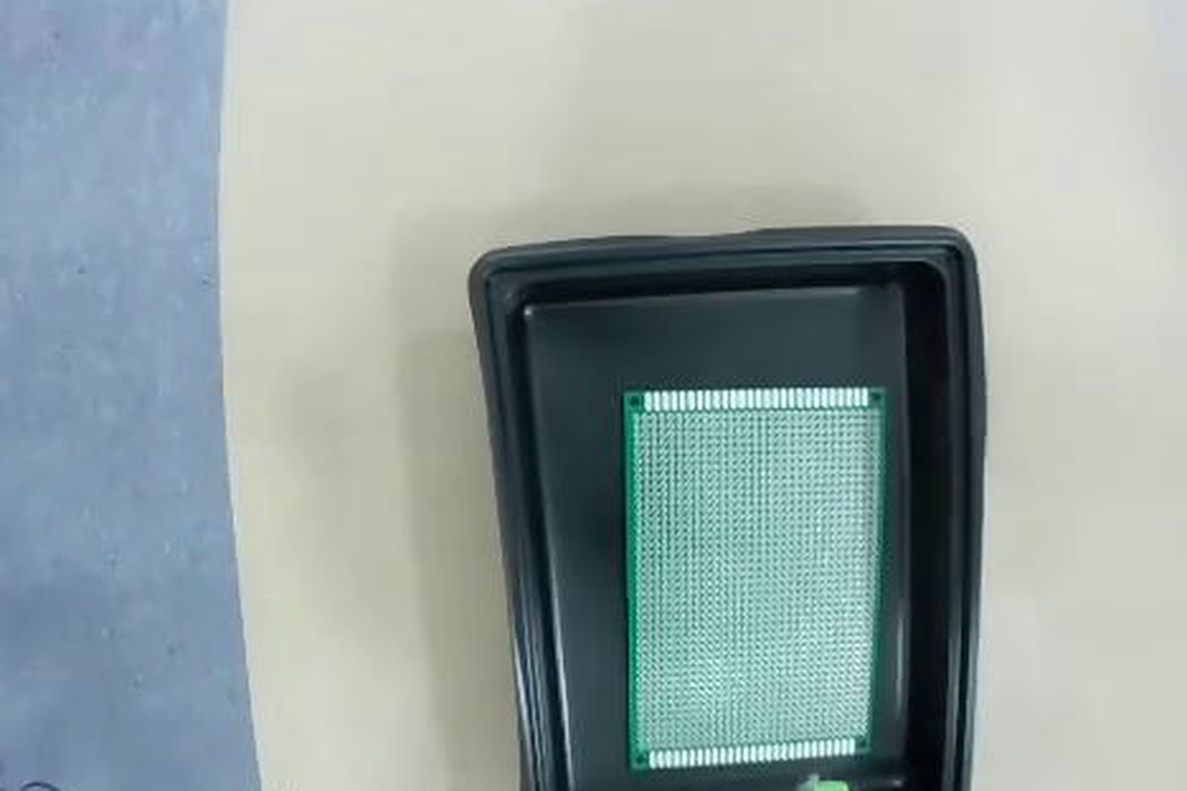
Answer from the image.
Is the delivered BCB small enough across to fit a 100 mm opening? yes
How far is the delivered BCB from me, looking through this camera? No need to be exact. about 271 mm
How far is the tray from me, looking through this camera? No need to be exact. about 241 mm
